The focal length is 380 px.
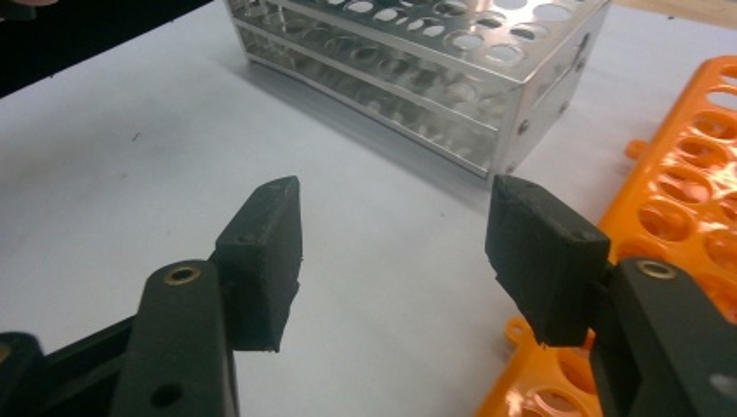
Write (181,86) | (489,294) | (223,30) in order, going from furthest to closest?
(223,30), (181,86), (489,294)

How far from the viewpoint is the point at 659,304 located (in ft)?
0.198

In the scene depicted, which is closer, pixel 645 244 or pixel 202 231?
pixel 645 244

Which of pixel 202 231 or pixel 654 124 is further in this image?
pixel 654 124

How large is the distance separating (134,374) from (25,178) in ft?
0.994

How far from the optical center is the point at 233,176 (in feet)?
0.814

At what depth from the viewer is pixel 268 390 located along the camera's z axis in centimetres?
16.6

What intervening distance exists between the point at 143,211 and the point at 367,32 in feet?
0.572

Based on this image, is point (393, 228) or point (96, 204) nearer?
point (393, 228)

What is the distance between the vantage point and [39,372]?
0.057 metres

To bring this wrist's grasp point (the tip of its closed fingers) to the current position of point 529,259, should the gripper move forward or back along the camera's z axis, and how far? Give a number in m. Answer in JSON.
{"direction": "back", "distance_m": 0.027}

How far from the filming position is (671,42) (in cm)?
29.3

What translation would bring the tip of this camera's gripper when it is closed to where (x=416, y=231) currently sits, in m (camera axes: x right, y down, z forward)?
(0.018, 0.007, 0.097)

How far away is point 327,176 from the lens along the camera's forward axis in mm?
240

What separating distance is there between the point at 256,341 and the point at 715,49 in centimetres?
37.8

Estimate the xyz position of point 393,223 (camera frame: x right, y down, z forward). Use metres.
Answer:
(0.015, 0.009, 0.214)

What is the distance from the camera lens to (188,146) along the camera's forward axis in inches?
10.61

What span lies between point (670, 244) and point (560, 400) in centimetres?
7.3

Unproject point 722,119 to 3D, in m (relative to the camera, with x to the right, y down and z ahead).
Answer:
(0.163, -0.041, 0.173)

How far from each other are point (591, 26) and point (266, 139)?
20.9cm

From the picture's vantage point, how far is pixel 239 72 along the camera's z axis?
0.324 metres

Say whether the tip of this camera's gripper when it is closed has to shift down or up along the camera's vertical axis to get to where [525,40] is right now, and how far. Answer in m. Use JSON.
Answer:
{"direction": "up", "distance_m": 0.088}

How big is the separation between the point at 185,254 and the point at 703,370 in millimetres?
221

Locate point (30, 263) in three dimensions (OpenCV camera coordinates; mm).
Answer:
(-197, 32, 219)

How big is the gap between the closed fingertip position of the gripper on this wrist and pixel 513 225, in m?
0.034

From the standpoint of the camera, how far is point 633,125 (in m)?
0.243

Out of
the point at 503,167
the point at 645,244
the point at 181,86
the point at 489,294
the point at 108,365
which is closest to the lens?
the point at 108,365
